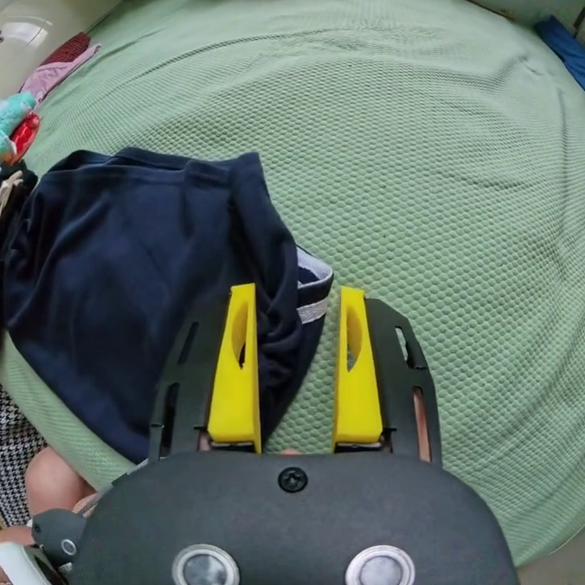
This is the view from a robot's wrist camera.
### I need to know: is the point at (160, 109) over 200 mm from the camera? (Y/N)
Y

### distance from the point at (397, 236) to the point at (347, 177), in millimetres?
80

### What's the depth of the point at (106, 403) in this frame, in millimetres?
224

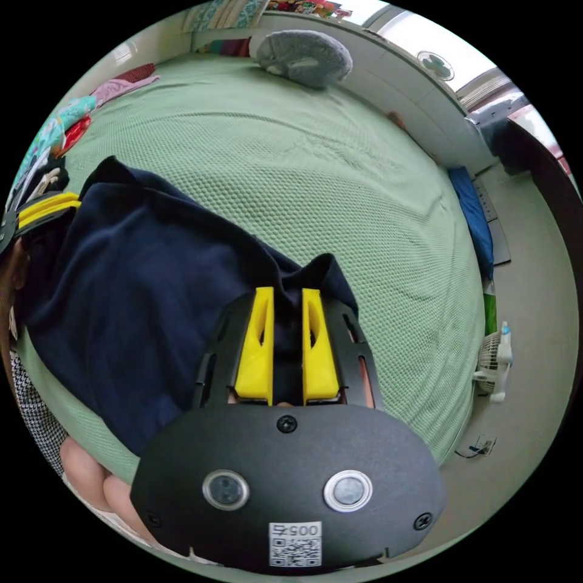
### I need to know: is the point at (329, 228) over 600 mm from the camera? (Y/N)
N

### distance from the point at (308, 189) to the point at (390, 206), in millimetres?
209

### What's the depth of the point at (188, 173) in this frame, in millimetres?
186

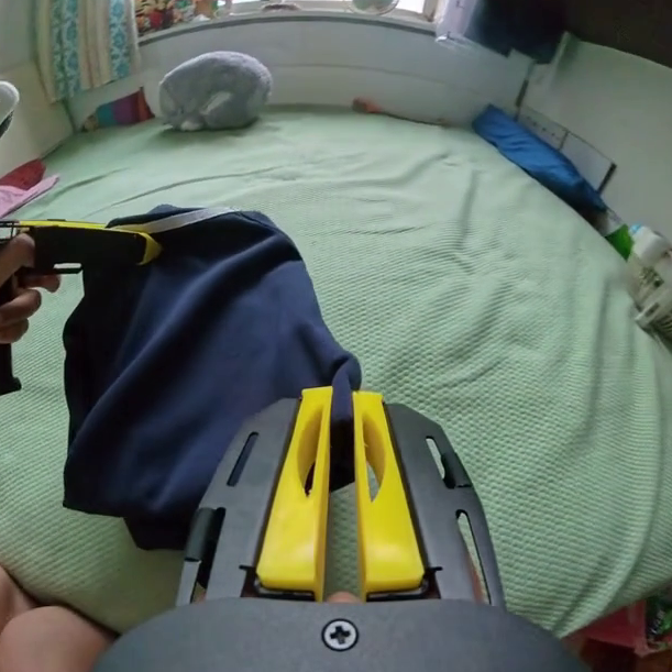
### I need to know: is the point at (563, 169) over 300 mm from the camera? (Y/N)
Y

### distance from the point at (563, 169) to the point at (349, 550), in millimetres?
1324

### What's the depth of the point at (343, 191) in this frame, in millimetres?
648

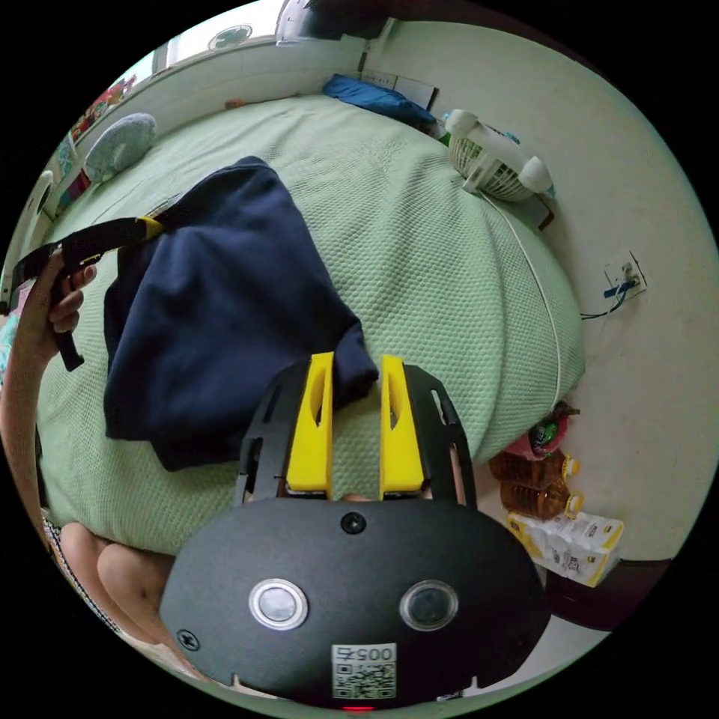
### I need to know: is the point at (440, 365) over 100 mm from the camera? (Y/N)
Y

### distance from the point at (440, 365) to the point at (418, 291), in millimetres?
102

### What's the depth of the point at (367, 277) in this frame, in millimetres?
250

